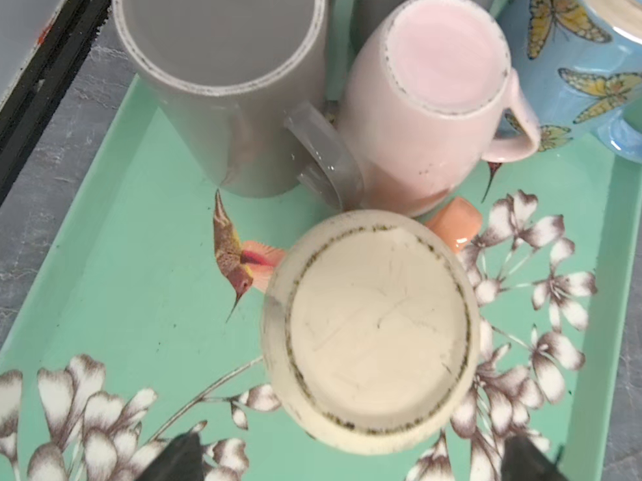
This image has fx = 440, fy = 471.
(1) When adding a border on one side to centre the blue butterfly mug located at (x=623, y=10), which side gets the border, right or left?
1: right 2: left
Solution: 1: right
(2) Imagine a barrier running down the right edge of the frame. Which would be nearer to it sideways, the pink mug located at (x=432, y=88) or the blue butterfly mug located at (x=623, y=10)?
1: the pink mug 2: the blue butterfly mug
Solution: 2: the blue butterfly mug
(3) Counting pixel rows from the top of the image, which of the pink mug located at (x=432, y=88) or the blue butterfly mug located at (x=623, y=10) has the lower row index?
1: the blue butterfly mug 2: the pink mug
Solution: 1: the blue butterfly mug
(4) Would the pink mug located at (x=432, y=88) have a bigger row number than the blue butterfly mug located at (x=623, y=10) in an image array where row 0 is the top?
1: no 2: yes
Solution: 2: yes
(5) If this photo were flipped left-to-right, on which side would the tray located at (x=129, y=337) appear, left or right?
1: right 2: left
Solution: 1: right
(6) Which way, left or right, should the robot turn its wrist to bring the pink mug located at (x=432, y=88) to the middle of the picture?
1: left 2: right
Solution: 2: right
